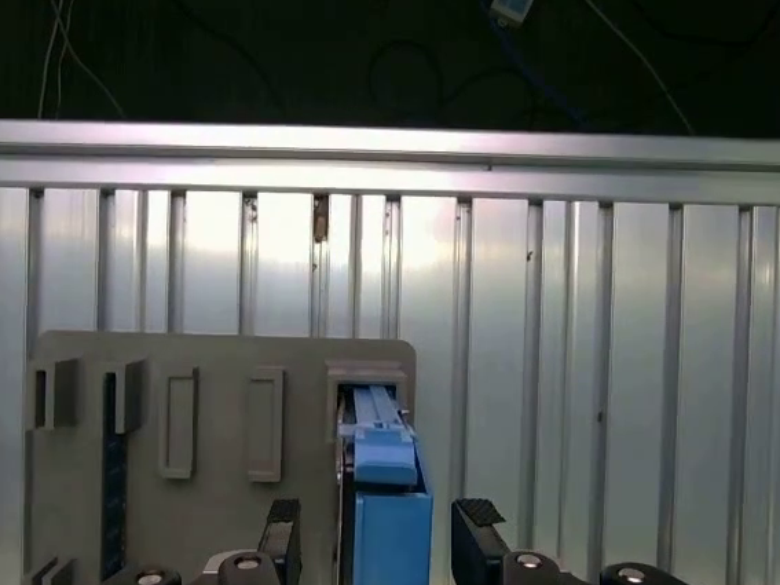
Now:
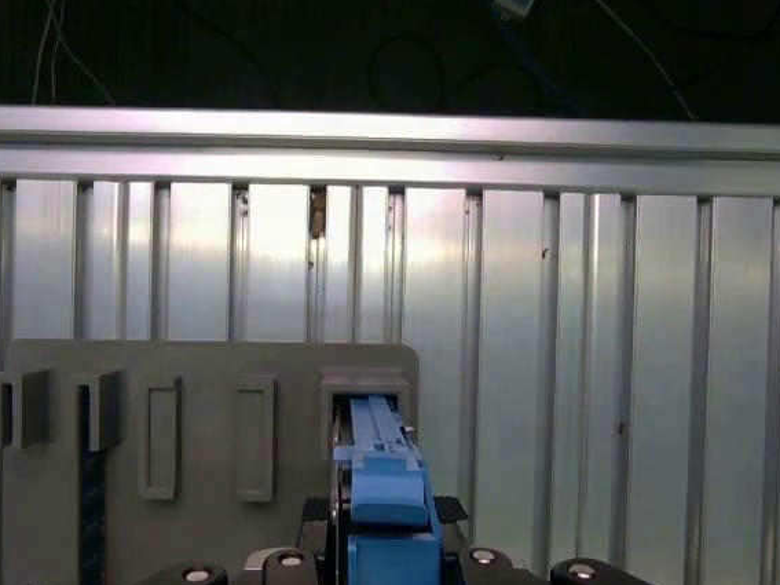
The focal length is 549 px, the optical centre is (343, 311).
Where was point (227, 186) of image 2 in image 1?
[238, 194]
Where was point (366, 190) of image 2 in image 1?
[365, 198]
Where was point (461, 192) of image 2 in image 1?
[452, 199]
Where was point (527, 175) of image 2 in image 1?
[513, 184]
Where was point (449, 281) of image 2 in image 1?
[441, 282]
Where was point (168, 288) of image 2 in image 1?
[184, 287]
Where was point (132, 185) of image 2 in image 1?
[150, 193]
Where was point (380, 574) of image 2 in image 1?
[377, 523]
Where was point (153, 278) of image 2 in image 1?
[170, 278]
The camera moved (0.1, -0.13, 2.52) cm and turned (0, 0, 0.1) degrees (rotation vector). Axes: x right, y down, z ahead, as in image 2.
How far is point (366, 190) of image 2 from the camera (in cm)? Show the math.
Same point in image 1: (365, 198)
Lens distortion: small
Corrected for the turn = (365, 198) rotated by (0, 0, -0.1) degrees = (365, 198)
Disparity in y = 198 - 190 = 8 px, too small to triangulate
Depth by eye ≈ 27.9 cm
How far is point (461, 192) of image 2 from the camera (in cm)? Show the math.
Same point in image 1: (452, 199)
Lens distortion: small
Corrected for the turn = (452, 199) rotated by (0, 0, -0.1) degrees = (452, 199)
Disparity in x = 452 - 461 = -9 px, too small to triangulate
Depth by eye ≈ 27.8 cm
